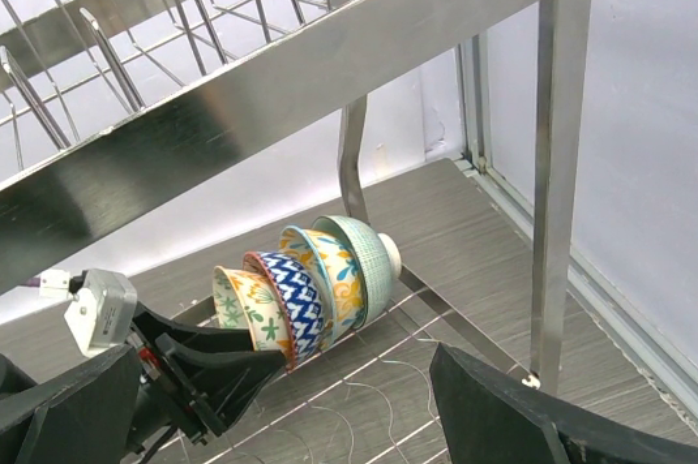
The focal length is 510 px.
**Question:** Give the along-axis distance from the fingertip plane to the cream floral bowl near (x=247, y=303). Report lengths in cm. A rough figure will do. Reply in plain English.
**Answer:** 18 cm or so.

